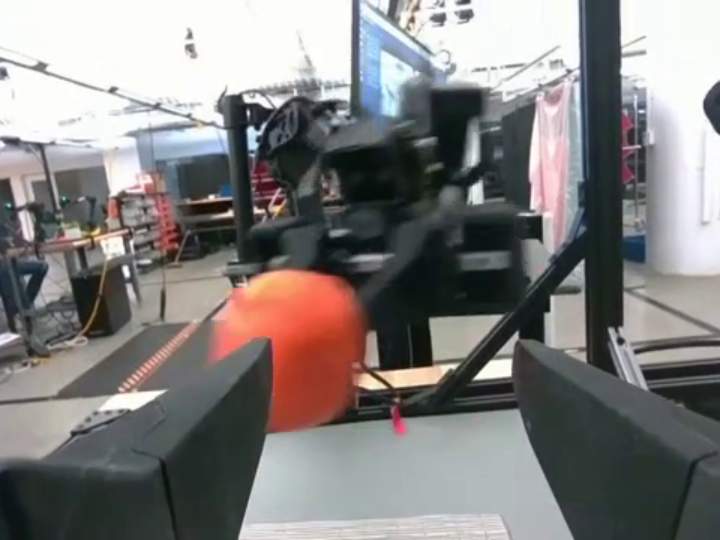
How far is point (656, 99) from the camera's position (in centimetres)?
361.3

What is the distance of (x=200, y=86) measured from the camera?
14.616 ft

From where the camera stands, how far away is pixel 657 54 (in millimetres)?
3504

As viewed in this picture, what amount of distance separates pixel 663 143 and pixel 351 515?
408.0 cm

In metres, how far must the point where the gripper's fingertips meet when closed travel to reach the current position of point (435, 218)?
0.165

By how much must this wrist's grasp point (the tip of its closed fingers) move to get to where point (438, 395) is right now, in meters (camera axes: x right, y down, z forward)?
(0.095, 0.145, 0.530)

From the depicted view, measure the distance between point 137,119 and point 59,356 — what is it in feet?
7.760

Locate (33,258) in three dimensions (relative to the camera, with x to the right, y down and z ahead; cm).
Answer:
(-265.4, -9.1, 387.1)

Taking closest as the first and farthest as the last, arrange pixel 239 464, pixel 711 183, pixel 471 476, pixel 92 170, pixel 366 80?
1. pixel 239 464
2. pixel 471 476
3. pixel 366 80
4. pixel 711 183
5. pixel 92 170

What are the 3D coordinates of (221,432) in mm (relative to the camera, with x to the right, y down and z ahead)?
(-21, 25, 74)

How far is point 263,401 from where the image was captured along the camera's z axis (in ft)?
0.312

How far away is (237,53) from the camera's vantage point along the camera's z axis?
4402 mm

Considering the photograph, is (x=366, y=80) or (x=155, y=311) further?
(x=155, y=311)

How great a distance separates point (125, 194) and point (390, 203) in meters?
4.925

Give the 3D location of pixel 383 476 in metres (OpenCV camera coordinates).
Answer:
(0.025, 0.225, 0.527)

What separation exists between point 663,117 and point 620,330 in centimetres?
375.9

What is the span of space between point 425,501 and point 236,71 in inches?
182.70

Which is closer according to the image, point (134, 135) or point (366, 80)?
point (366, 80)

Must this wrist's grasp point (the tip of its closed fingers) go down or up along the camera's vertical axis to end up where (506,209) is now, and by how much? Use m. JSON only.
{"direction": "up", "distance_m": 0.052}

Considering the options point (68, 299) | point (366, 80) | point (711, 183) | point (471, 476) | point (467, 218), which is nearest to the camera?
point (467, 218)

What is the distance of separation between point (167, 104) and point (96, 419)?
4.285 m

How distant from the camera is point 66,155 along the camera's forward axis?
438.8 cm

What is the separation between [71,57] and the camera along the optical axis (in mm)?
3837

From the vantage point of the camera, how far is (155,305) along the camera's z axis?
4.608 m

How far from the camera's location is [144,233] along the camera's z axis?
4.805 m

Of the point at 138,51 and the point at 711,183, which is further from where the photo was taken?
the point at 138,51

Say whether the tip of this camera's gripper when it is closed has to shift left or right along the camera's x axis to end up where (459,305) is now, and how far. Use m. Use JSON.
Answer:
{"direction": "right", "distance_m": 0.048}
